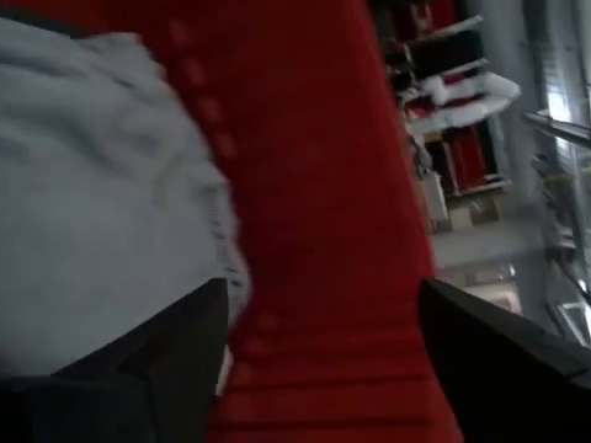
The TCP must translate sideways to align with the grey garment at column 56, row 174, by 102mm to the left.
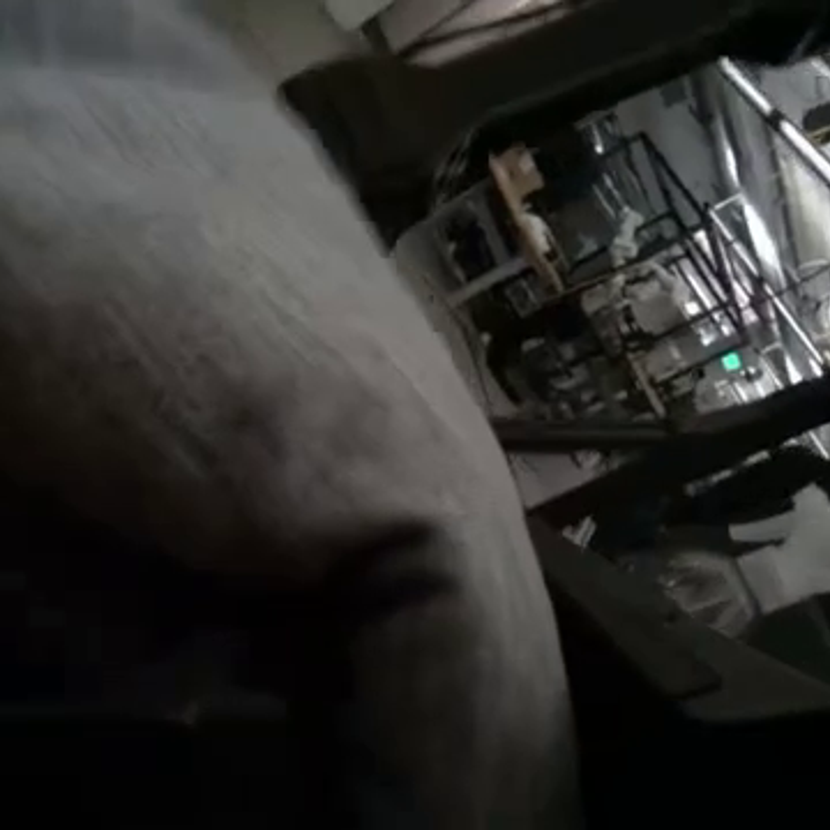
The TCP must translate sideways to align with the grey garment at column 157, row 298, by 28mm to the left.
